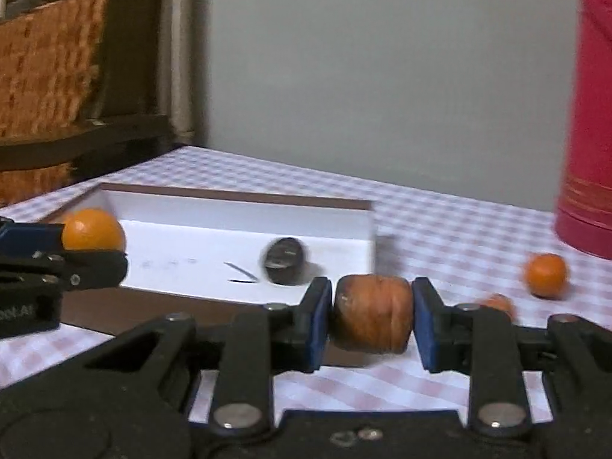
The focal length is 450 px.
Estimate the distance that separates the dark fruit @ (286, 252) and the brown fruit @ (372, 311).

About 266 mm.

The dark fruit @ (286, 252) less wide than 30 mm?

No.

